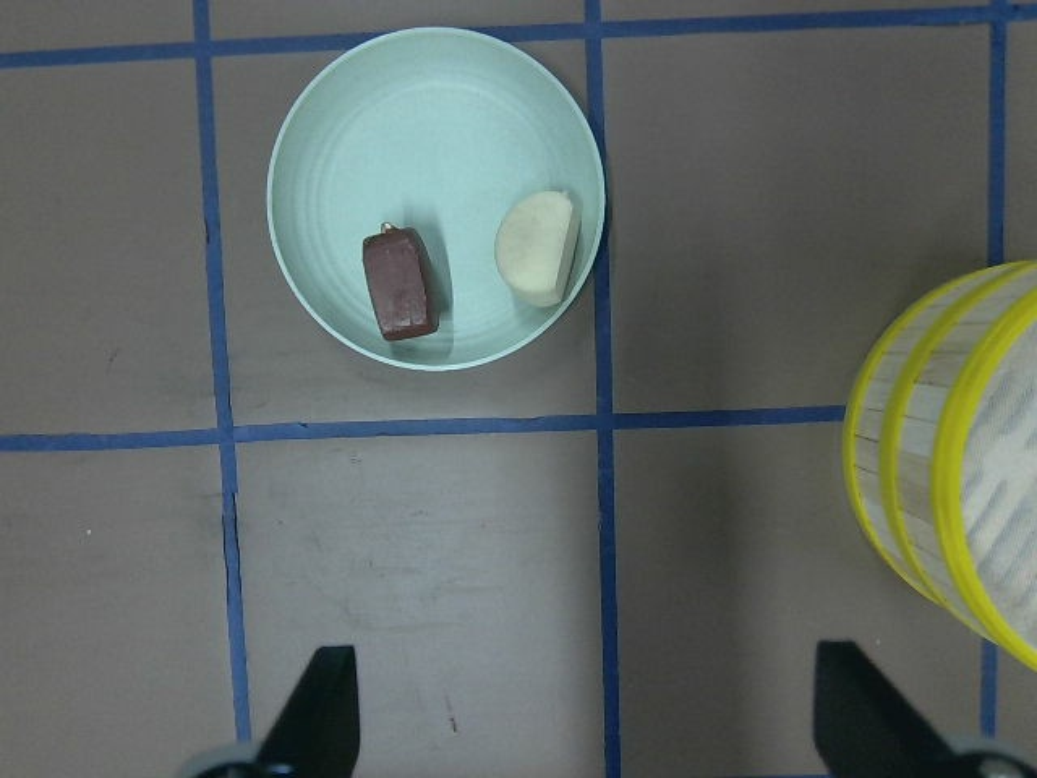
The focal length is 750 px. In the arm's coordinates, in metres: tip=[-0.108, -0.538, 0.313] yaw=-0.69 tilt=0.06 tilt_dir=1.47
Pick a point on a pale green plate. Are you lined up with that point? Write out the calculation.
Pale green plate: at (430, 128)
Spot straight below the gripper: (559, 454)
Error right in the picture: about -0.079 m
Error up in the picture: about 0.203 m
Picture right, in the arm's axes = (cos(yaw), sin(yaw)) = (cos(-0.69), sin(-0.69)) = (0.771, -0.637)
Picture up, in the arm's axes = (-sin(yaw), cos(yaw)) = (0.637, 0.771)
Move = error right * picture right + error up * picture up = -0.079 * (0.771, -0.637) + 0.203 * (0.637, 0.771) = (0.068, 0.207) m
Goal = tip + move = (-0.108, -0.538) + (0.068, 0.207) = (-0.040, -0.331) m
Distance to move = sqrt(0.068^2 + 0.207^2) = 0.218 m
Lined up (within 0.02 m)? 0.218 >= 0.02, so no
